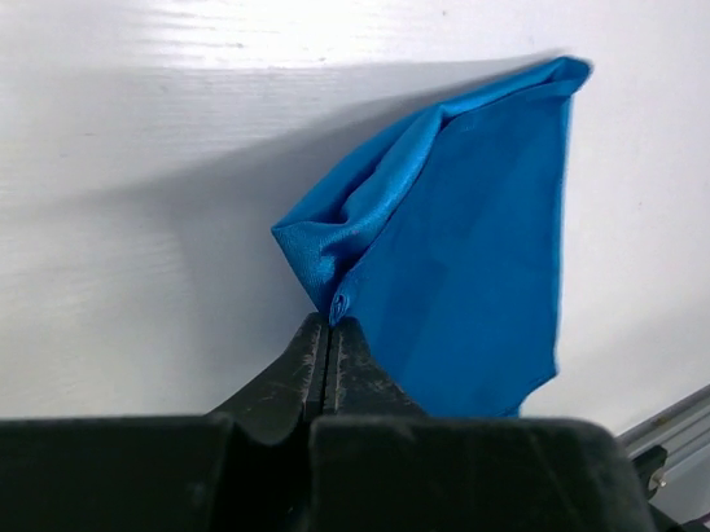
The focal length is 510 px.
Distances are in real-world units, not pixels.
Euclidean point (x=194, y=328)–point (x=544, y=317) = 23.7 centimeters.
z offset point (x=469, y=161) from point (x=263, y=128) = 5.8 centimeters.
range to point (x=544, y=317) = 34.9 centimeters.
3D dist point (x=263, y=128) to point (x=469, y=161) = 11.5 centimeters.
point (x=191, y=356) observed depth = 22.9 centimeters.
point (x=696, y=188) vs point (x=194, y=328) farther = Point (x=696, y=188).
